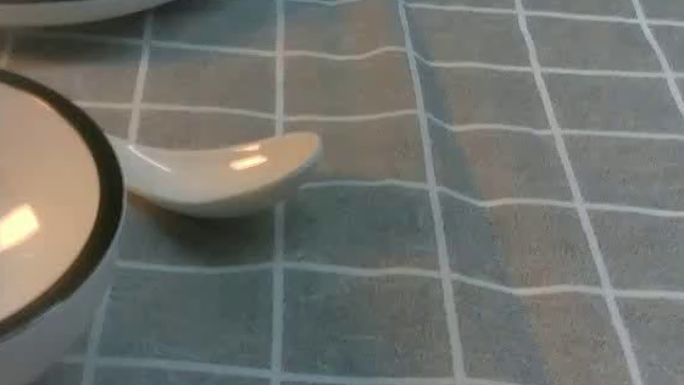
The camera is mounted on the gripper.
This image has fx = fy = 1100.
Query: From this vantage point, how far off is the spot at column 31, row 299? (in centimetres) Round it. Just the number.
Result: 23
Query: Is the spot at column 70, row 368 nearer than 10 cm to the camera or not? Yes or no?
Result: no
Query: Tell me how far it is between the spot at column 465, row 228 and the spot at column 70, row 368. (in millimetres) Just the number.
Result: 129
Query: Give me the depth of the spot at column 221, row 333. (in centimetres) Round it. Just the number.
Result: 29
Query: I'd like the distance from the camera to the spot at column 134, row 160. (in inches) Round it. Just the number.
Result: 13
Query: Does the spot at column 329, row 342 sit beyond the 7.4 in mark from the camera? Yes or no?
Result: yes
